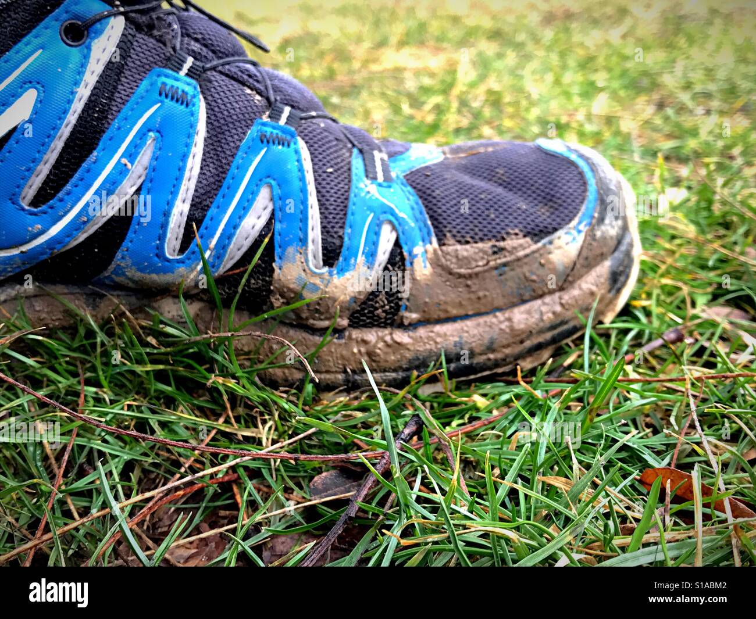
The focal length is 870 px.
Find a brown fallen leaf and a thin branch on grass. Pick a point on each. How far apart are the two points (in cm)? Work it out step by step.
Brown fallen leaf: pixel (335, 483), depth ≈ 24.8 cm
Thin branch on grass: pixel (58, 477), depth ≈ 24.2 cm
Offset across the image ≈ 7.7 cm
Depth offset = 24.8 - 24.2 = 0.6 cm
Distance = sqrt(offset across the image^2 + depth offset^2) = sqrt(7.7^2 + 0.6^2) = 7.7 cm
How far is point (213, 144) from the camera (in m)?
0.26
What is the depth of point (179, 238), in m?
0.26
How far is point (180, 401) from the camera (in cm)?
26.7
